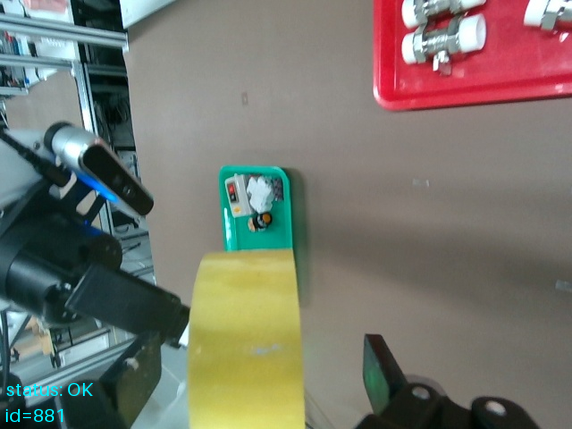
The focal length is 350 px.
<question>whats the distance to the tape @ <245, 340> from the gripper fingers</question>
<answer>Roughly 1.0 cm</answer>
